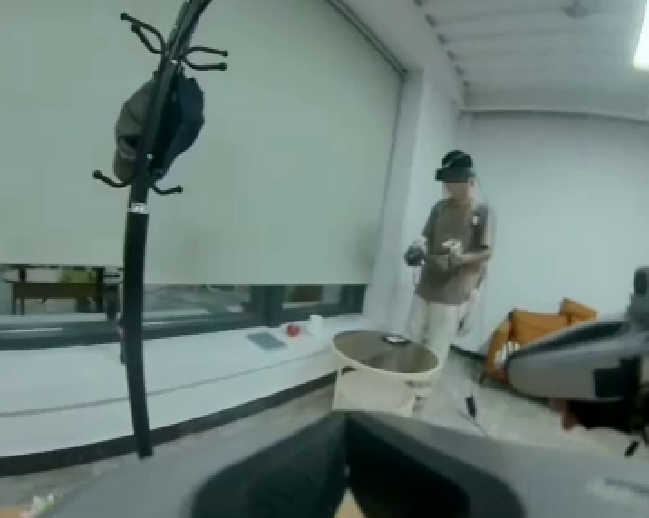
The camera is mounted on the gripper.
From where the picture was taken, pixel [309, 47] is about 1.40 m away.
From where the picture was taken, pixel [428, 165] is about 2.28 m away.
From where the picture was taken, pixel [499, 430] is about 1.34 m away.
From where the picture was taken, pixel [510, 192] is about 2.39 m away.
From where the picture was taken, pixel [290, 158] is about 1.48 m away.
From where the picture was taken, pixel [432, 53] is about 1.96 m away.
In the real scene, pixel [290, 158] and pixel [309, 47] are separated by 0.70 m, point to point.
